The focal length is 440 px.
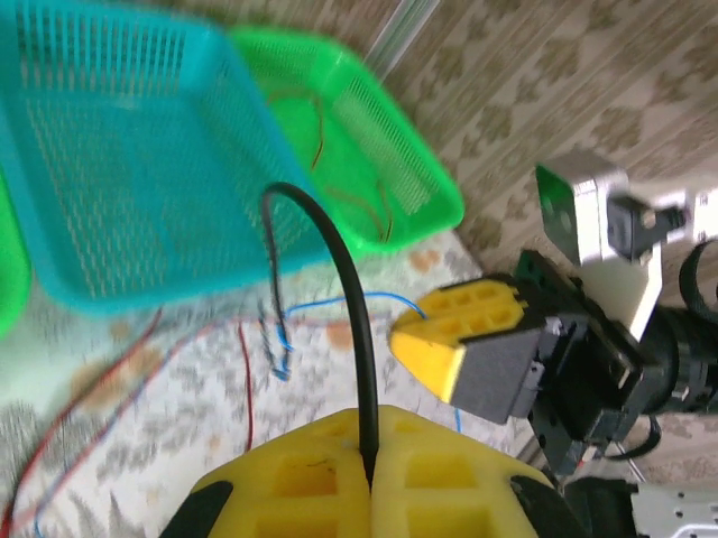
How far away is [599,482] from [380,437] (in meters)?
0.486

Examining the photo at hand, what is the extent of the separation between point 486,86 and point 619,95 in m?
0.212

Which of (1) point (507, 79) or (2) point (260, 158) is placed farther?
(1) point (507, 79)

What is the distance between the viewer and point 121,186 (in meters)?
0.476

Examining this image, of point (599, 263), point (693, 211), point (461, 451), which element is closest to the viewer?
point (461, 451)

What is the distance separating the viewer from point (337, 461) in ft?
0.234

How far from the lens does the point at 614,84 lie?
621mm

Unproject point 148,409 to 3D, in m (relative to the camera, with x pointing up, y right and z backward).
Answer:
(-0.123, -0.189, -0.382)

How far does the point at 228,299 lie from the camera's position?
1.573 feet

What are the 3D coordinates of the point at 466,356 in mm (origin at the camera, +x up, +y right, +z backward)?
(-38, 45, -192)

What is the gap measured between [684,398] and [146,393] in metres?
0.395

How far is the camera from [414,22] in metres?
0.797

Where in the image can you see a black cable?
(358, 336)

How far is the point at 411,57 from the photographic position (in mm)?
832

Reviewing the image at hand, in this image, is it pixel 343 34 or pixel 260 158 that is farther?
pixel 343 34

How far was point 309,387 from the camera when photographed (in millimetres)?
478

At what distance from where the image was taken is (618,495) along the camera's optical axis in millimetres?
434

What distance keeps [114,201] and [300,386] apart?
280 mm
